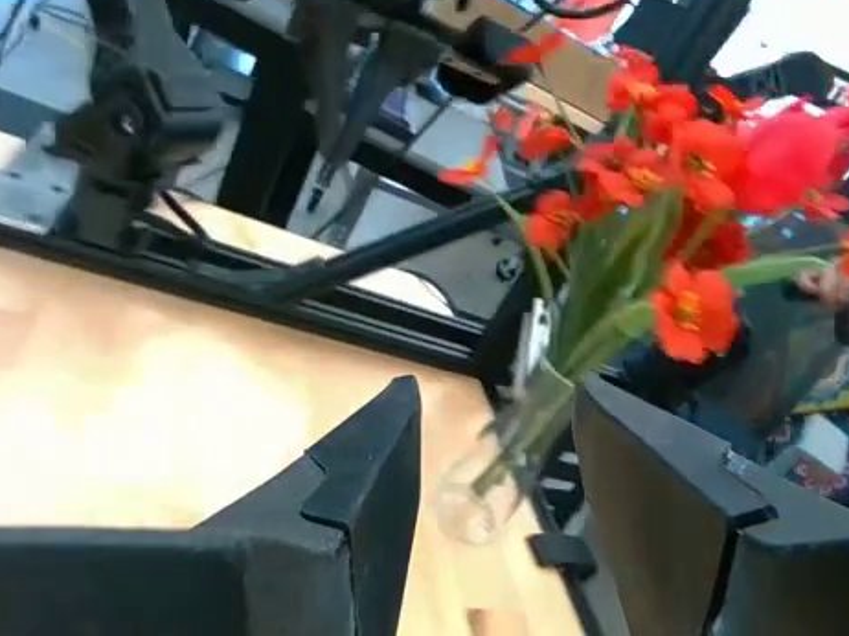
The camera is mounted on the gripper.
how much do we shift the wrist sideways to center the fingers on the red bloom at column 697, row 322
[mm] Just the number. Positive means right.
+81
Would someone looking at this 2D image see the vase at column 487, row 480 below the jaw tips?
yes
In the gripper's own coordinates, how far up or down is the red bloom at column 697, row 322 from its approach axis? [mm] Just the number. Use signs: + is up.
-21
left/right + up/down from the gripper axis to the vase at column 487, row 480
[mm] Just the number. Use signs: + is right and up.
+21, -194
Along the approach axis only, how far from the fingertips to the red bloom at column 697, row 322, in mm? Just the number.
103
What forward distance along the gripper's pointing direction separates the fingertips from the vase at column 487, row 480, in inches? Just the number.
9.9
